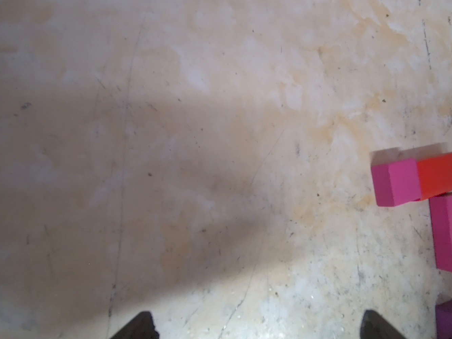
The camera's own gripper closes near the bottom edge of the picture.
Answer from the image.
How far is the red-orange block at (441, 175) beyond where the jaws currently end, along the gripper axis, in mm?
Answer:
108
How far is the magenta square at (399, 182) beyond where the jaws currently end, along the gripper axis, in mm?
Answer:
89
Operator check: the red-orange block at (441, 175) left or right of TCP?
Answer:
right
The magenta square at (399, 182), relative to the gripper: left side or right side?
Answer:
right
